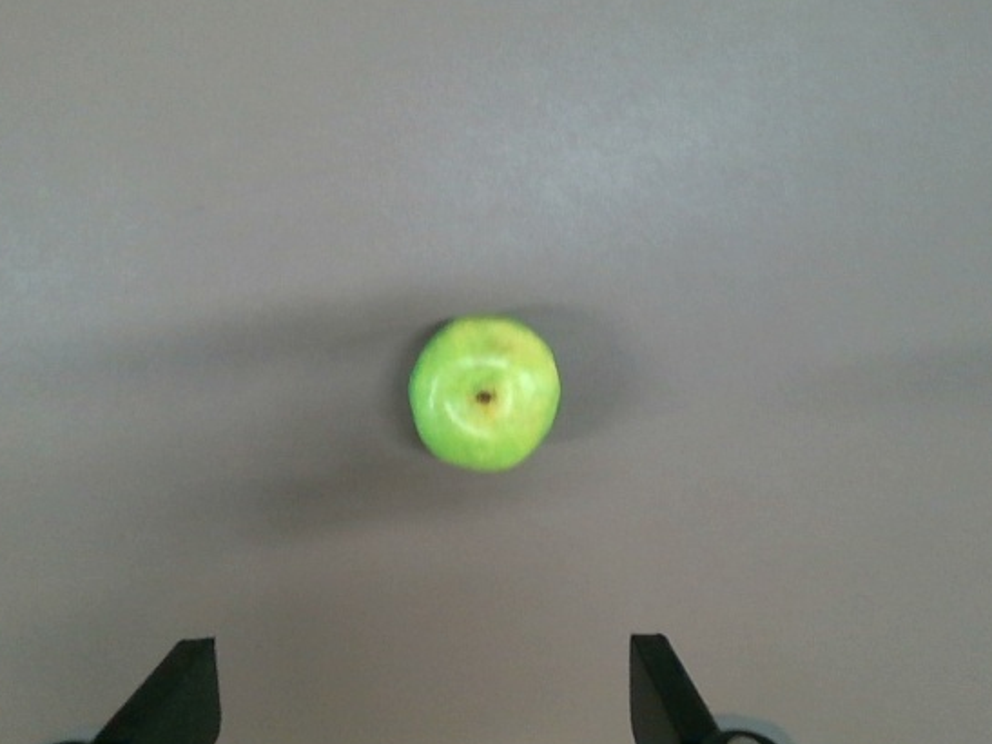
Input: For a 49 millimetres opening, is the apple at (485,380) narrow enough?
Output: no
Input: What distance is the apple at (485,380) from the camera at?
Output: 0.337 metres
